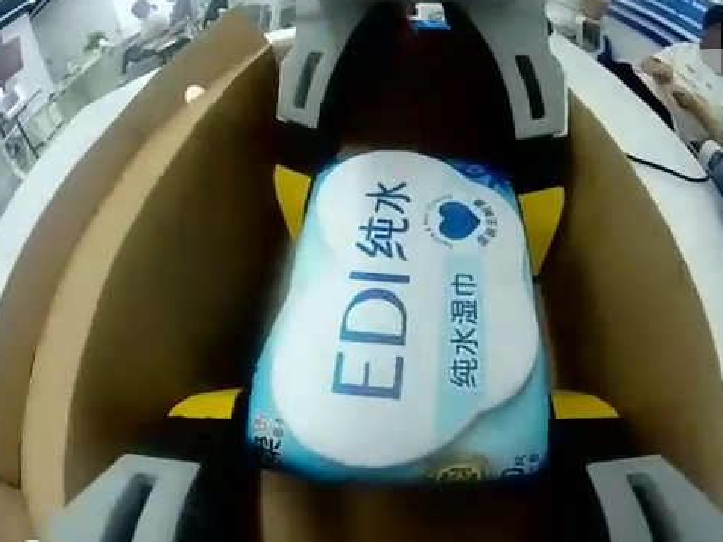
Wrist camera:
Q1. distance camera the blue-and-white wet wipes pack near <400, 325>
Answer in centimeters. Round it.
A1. Looks like 8 centimeters.

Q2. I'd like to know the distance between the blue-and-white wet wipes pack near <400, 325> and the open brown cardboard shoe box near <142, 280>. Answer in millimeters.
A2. Close to 77 millimeters.

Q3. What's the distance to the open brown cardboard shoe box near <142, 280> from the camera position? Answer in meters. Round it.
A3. Around 0.08 meters.

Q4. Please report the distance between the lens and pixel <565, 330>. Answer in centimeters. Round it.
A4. That's 12 centimeters.

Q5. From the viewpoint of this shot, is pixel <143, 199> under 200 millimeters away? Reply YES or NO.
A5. YES

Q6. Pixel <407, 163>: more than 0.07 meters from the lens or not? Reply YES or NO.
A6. YES

